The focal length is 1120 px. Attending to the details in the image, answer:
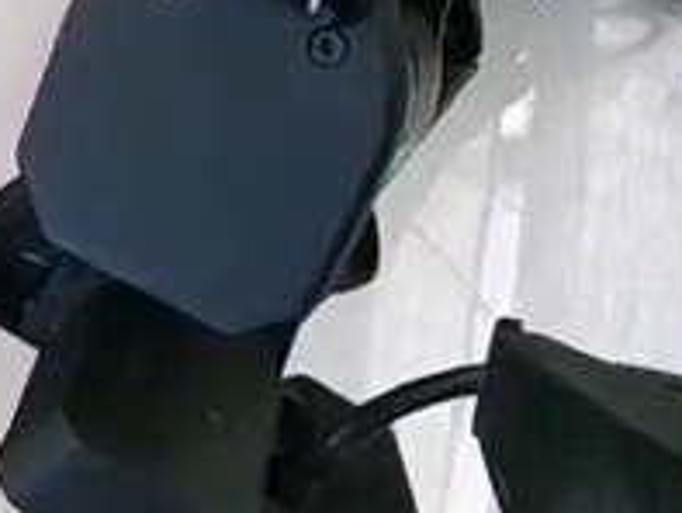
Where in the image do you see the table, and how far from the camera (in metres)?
(548, 223), 0.600 metres

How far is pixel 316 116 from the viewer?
0.564 ft

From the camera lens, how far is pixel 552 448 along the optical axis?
101mm

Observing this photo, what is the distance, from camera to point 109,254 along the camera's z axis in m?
0.179

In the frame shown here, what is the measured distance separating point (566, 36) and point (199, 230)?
1.768 feet

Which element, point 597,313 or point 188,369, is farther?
point 597,313

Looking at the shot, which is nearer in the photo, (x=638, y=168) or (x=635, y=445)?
(x=635, y=445)

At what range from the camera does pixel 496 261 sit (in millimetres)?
577

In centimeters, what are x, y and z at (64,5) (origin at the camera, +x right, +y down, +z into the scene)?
(-15.5, -14.1, 60.9)

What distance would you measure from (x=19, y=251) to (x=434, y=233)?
13.21 inches

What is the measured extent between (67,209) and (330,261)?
43 millimetres

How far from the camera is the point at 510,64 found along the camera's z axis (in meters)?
0.658

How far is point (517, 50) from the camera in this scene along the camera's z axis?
66.7 centimetres

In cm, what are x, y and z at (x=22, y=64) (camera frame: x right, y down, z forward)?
(-17.0, -10.3, 57.8)

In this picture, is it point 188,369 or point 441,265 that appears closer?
point 188,369

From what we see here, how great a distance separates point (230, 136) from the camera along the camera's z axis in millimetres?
174

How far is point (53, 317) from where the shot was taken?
0.774ft

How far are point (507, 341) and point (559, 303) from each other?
1.541 feet
